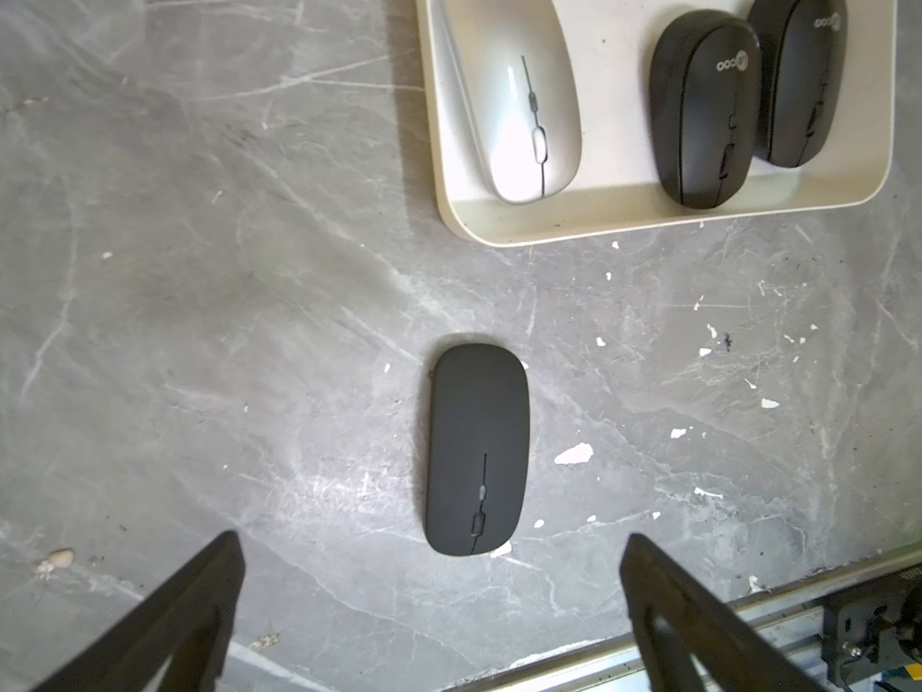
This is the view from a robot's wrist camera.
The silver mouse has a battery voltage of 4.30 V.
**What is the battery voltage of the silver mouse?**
The silver mouse's battery voltage is 4.30 V.

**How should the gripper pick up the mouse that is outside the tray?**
Gently, by its two long sides.

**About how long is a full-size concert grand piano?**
About 2.7 metres

**Where's the flat black mouse at (477, 450) relative to the claw, left or right?**
Pretty sure it's right.

**how much do i slide the jaws over and up or down so they're lined up on the storage box at (648, 218)
(in cm) No need to be exact.**
14 cm right and 4 cm up to line up with the storage box at (648, 218).

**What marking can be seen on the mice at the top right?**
They have a light-coloured logo that includes a row of small rings.

**Would the flat black mouse at (477, 450) remain out ahead of the end effector after it moves 20 cm forward? Yes or no?**
No

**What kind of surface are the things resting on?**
They are on a grey, marble-look surface with pale veins.

